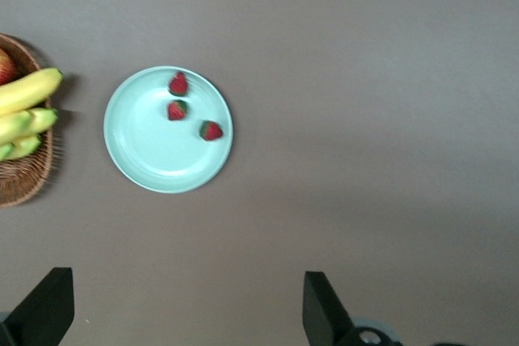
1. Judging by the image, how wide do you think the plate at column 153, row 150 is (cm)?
20.5 cm.
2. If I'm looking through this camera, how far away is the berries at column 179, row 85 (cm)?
59.4 cm.
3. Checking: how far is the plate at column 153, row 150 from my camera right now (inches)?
25.2 in.
